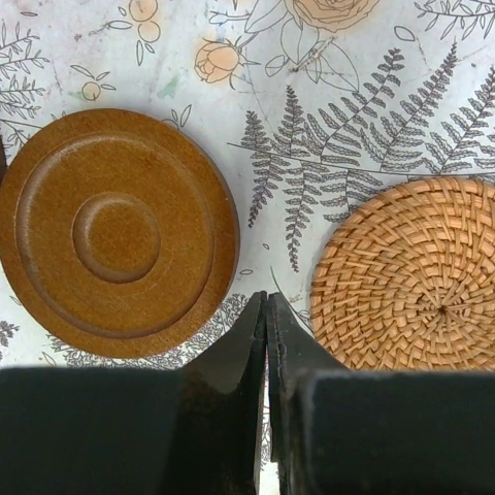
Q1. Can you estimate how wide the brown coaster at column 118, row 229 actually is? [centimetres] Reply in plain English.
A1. Edge to edge, the brown coaster at column 118, row 229 spans 10.8 centimetres.

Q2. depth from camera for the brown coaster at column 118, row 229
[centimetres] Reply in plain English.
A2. Seen from the camera, the brown coaster at column 118, row 229 lies at a depth of 17.8 centimetres.

